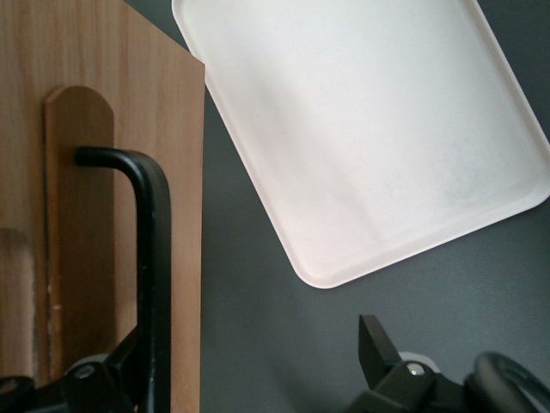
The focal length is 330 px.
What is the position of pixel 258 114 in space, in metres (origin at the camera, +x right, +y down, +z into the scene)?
(-0.023, -0.101, 0.365)

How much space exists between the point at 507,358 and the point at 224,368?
1.028 feet

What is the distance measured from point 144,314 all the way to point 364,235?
27.4cm

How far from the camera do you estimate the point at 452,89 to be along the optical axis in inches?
12.39

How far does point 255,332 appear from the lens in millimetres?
397

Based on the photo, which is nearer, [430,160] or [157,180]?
[157,180]

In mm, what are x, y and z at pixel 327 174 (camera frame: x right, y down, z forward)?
(52, -35, 353)

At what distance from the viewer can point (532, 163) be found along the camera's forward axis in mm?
305

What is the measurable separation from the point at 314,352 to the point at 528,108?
1.071 feet

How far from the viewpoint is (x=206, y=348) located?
0.417 metres

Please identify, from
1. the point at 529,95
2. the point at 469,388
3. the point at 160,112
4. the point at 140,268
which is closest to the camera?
the point at 469,388

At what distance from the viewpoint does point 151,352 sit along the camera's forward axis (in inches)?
4.49

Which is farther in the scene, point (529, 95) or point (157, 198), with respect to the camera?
point (529, 95)

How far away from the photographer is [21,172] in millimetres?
107

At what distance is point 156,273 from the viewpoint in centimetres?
11.4

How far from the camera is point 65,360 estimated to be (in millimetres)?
119

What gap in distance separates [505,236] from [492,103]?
5.00 inches

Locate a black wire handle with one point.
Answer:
(154,258)
